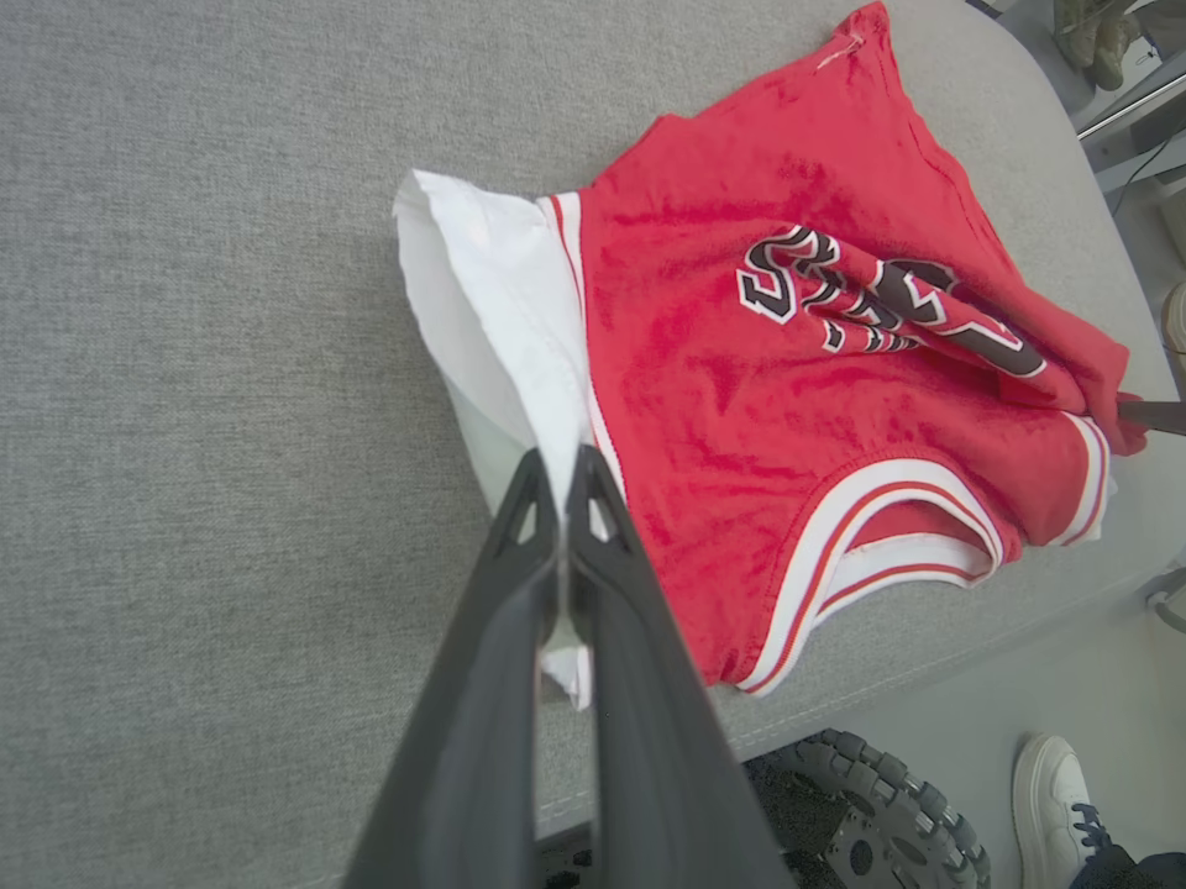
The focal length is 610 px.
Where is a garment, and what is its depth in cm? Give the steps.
Pixel: (840, 399)
Opposite edges: (660, 119), (929, 578)
Span in pixels = √((929 - 660)² + (578 - 119)²) = 532 px
Actual span ≈ 23.5 cm
Distance = focal length · actual span / span in pixels = 610 · 23.5 / 532 = 26.9 cm
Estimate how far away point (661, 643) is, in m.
0.07
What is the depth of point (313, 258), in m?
0.18
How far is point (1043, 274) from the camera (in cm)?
37.3
